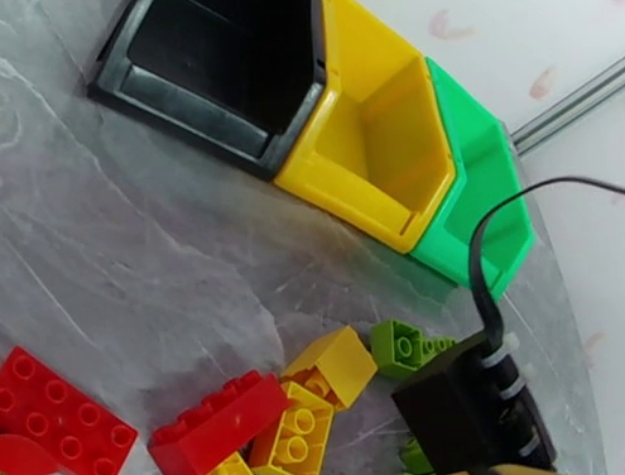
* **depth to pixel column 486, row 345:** 20.5 centimetres
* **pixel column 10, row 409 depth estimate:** 16.8 centimetres
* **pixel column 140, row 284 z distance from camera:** 25.7 centimetres
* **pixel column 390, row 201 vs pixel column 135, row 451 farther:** pixel column 390, row 201
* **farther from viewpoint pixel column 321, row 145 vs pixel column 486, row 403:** pixel column 321, row 145
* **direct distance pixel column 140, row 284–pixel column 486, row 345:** 16.7 centimetres
